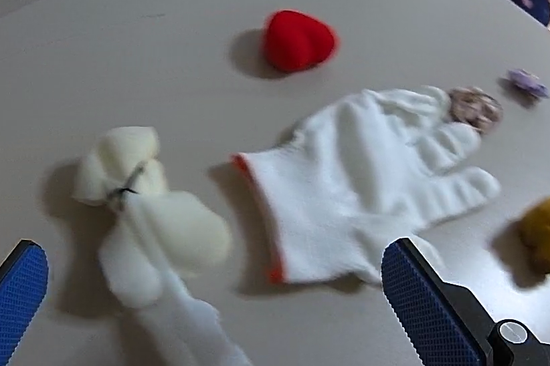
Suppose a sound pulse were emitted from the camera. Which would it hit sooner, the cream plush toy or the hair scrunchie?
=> the cream plush toy
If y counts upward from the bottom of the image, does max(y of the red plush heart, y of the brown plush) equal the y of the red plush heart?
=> yes
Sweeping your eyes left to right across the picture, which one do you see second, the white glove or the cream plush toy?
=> the white glove
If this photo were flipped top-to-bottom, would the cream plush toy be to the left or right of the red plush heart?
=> left
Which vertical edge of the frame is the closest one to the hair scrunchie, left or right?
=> right
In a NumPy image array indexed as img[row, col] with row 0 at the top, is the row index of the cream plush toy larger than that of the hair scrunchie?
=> yes
